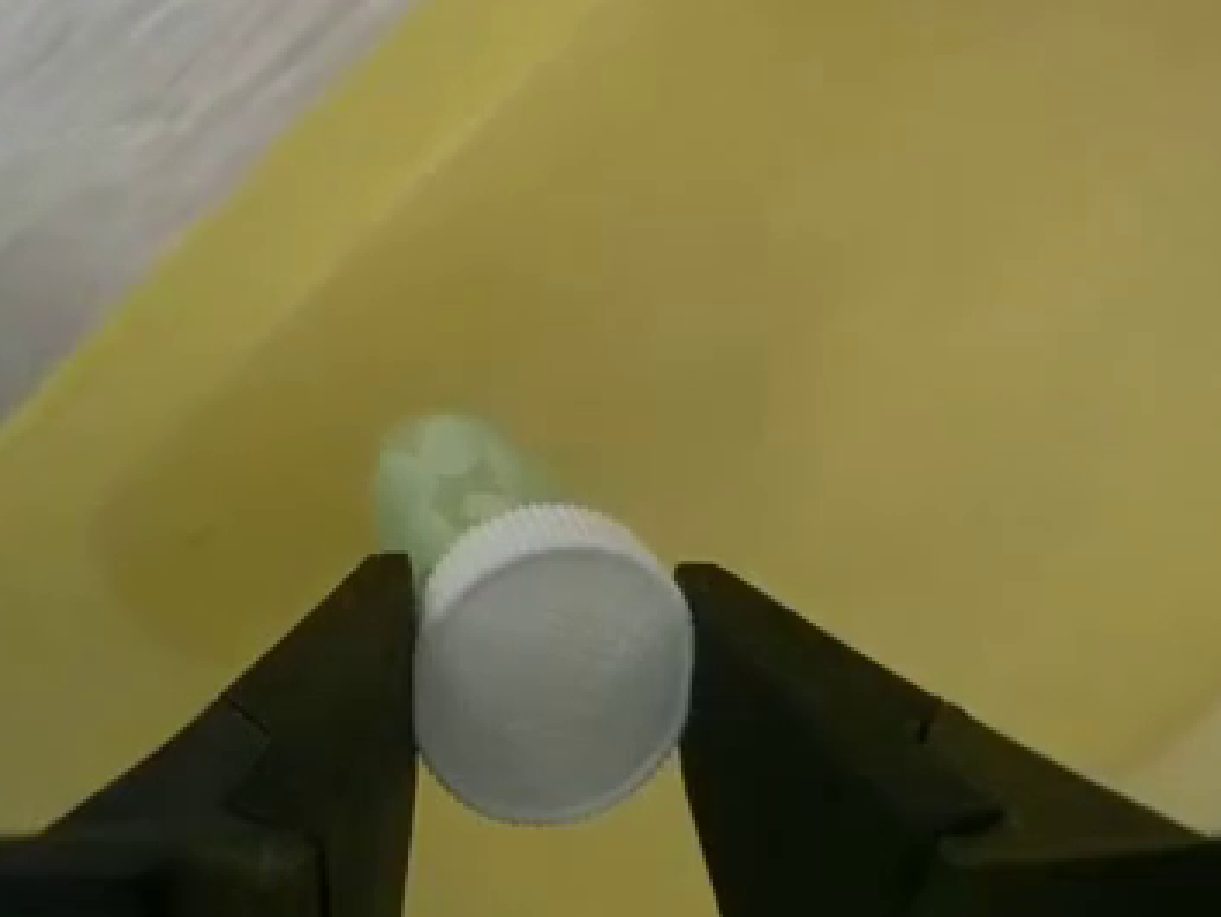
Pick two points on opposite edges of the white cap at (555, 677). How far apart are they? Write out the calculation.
Physical span ≈ 2.7 cm
Edges: (555, 506), (555, 821)
Span in pixels = 821 − 506 = 315 px
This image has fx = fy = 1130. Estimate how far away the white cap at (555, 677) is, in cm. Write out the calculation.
Depth = focal length × physical span / span in pixels = 1130 × 2.7 / 315 = 9.7 cm
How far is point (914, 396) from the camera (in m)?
0.19
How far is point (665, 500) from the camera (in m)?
0.19
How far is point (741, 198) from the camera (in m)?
0.18
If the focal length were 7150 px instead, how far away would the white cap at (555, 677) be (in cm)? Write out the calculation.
Depth = focal length × physical span / span in pixels = 7150 × 2.7 / 315 = 61.3 cm
